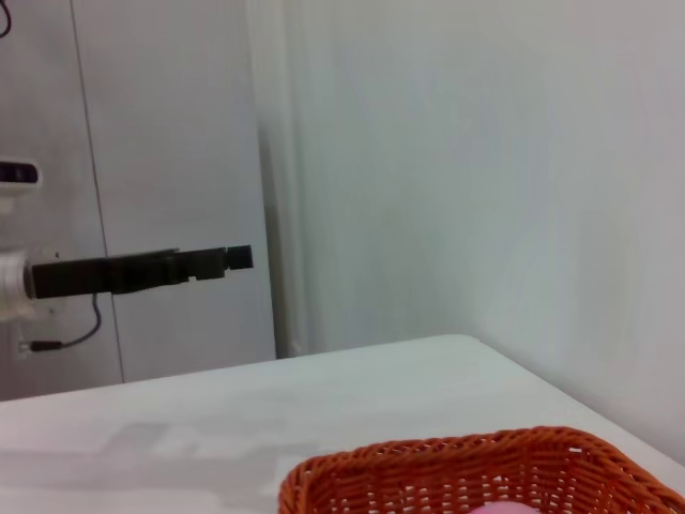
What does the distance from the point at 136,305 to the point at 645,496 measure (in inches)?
61.61

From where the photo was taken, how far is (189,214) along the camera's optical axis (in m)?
1.652

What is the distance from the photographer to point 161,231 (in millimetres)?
1647

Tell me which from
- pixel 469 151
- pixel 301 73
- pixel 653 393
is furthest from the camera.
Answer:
pixel 301 73

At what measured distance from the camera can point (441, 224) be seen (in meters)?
0.902

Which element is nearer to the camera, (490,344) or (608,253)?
(608,253)

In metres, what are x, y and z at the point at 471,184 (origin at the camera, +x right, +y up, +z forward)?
(0.152, 0.092, 0.810)

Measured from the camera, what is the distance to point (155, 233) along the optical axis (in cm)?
164.5

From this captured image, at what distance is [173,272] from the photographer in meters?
0.479

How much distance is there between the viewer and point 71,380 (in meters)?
1.745

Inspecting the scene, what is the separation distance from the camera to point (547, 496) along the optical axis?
0.396m

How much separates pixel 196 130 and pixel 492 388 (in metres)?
1.163

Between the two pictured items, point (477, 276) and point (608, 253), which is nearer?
point (608, 253)

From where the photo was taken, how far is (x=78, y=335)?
173.3cm

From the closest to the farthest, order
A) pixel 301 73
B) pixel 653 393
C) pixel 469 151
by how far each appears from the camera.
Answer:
pixel 653 393 → pixel 469 151 → pixel 301 73

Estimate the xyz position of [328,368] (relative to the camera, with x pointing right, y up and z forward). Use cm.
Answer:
(-2.5, -12.9, 75.8)

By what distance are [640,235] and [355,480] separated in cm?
33.3

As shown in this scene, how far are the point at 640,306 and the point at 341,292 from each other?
0.880 metres

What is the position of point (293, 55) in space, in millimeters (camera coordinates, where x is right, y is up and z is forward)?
(-130, 474, 1516)

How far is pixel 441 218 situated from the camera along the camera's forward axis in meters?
0.900

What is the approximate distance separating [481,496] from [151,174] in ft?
4.569

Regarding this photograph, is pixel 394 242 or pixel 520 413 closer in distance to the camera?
pixel 520 413

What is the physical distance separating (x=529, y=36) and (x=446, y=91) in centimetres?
18.9
